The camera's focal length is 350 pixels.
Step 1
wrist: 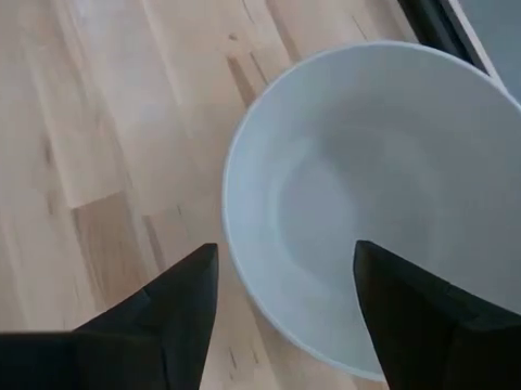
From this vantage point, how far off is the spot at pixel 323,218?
23.7 cm
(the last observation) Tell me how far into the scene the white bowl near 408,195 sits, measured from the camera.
24.3 cm
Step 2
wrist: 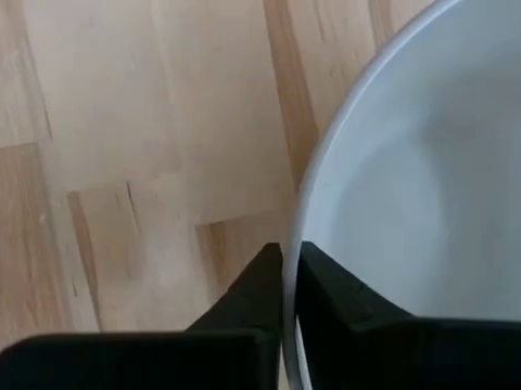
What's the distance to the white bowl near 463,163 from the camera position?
14.2 cm
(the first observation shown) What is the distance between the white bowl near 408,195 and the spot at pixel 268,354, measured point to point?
14.0 cm
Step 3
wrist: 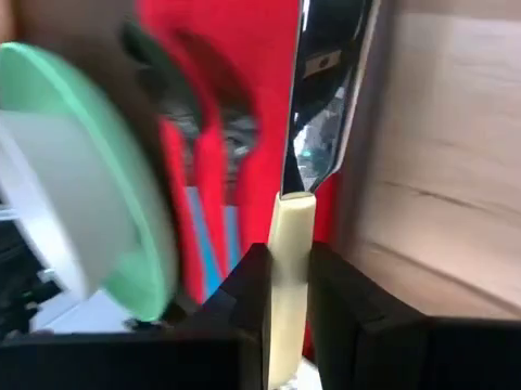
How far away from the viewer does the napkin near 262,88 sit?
14.7 cm
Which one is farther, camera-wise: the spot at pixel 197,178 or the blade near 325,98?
the spot at pixel 197,178
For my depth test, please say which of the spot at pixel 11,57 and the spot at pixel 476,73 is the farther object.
the spot at pixel 11,57
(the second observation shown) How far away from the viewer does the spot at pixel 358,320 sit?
6.0 cm
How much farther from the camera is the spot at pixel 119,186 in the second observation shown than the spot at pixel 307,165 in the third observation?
5.5 cm
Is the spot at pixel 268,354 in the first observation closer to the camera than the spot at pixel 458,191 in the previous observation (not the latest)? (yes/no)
no
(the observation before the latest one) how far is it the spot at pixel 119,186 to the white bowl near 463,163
13.8 cm
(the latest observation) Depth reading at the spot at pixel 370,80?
12.7 cm
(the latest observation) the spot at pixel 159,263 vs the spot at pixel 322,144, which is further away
the spot at pixel 159,263
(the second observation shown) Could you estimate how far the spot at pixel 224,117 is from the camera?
14.3 cm
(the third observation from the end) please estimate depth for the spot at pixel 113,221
22.9 cm
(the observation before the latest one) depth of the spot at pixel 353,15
14.7 cm
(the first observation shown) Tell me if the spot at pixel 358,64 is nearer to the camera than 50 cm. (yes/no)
yes
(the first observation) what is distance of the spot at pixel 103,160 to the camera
23.7 cm
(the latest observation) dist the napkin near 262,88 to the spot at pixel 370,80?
4.4 cm
